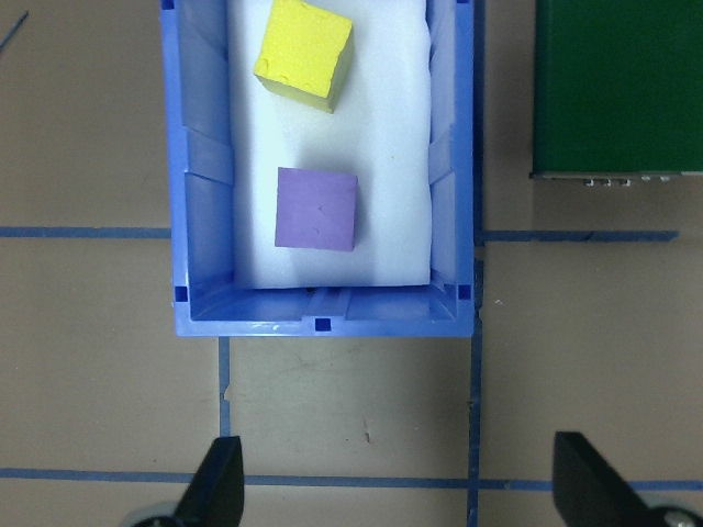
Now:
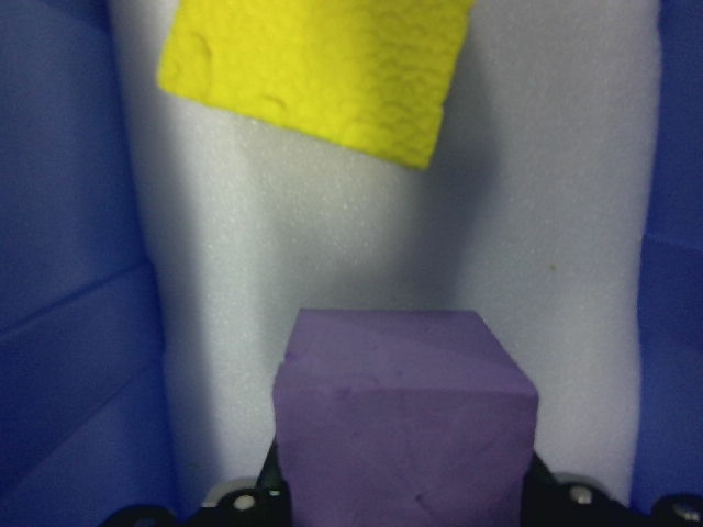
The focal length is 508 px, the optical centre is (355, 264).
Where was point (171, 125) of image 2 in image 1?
[243, 92]
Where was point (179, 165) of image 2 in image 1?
[244, 108]
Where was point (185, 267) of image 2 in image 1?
[243, 150]
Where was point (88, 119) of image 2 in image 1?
[217, 83]
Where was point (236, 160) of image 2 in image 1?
[267, 107]
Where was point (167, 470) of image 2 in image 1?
[230, 233]
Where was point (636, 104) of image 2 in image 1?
[425, 91]
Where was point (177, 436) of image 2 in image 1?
[234, 224]
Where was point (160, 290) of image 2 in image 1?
[232, 159]
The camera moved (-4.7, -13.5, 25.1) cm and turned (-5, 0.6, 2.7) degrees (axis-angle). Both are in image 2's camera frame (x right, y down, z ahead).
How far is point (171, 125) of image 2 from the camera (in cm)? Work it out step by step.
Match in image 1: (243, 92)
Lens distortion: small
Corrected for the turn = (243, 92) rotated by (5, -0.6, -2.7) degrees = (224, 46)
Shift in y = 46 - 125 = -79 px
Pixels from centre = 46 - 264 = -218 px
Depth = (focal length · move down - pixels from centre · move ahead) / shift = (508 · (-13.5) - (-218) · 25.1) / (-79) = (-6858 - (-5471.8)) / (-79) = -1386.2 / (-79) = 17.5 cm
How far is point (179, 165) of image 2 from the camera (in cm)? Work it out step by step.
Match in image 1: (244, 108)
Lens distortion: small
Corrected for the turn = (244, 108) rotated by (5, -0.6, -2.7) degrees = (226, 63)
Shift in y = 63 - 165 = -102 px
Pixels from centre = 63 - 264 = -201 px
Depth = (focal length · move down - pixels from centre · move ahead) / shift = (508 · (-13.5) - (-201) · 25.1) / (-102) = (-6858 - (-5045.1)) / (-102) = -1812.9 / (-102) = 17.8 cm
